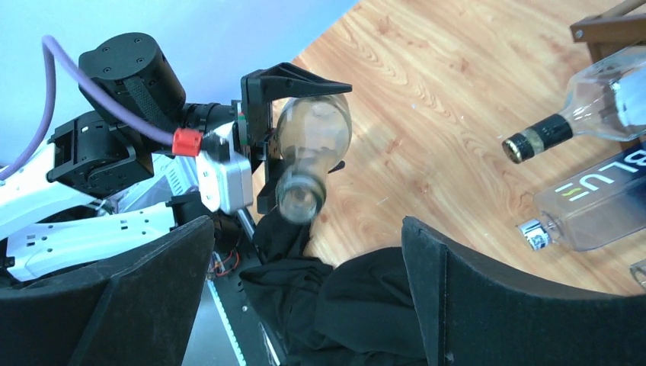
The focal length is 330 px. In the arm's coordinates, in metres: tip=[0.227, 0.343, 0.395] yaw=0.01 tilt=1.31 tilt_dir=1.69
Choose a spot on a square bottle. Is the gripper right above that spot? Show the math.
Square bottle: at (602, 206)
Spot straight below the gripper: (415, 294)
Offset right in the image ~ 0.208 m
Offset up in the image ~ 0.070 m
Image right, in the arm's axes = (cos(yaw), sin(yaw)) = (cos(0.01), sin(0.01)) = (1.000, 0.010)
Image up, in the arm's axes = (-sin(yaw), cos(yaw)) = (-0.010, 1.000)
Move = offset right * image right + offset up * image up = 0.208 * (1.000, 0.010) + 0.070 * (-0.010, 1.000) = (0.207, 0.072) m
Goal = tip + move = (0.227, 0.343) + (0.207, 0.072) = (0.434, 0.415) m
Distance to move = sqrt(0.207**2 + 0.072**2) = 0.219 m
Lined up (within 0.02 m)? 0.219 >= 0.02, so no
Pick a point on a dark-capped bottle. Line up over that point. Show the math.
Dark-capped bottle: at (549, 133)
Spot straight below the gripper: (415, 294)
Offset right in the image ~ 0.165 m
Offset up in the image ~ 0.130 m
Image right, in the arm's axes = (cos(yaw), sin(yaw)) = (cos(0.01), sin(0.01)) = (1.000, 0.010)
Image up, in the arm's axes = (-sin(yaw), cos(yaw)) = (-0.010, 1.000)
Move = offset right * image right + offset up * image up = 0.165 * (1.000, 0.010) + 0.130 * (-0.010, 1.000) = (0.164, 0.132) m
Goal = tip + move = (0.227, 0.343) + (0.164, 0.132) = (0.391, 0.475) m
Distance to move = sqrt(0.164**2 + 0.132**2) = 0.211 m
Lined up to begin with (within 0.02 m)? 0.211 >= 0.02, so no
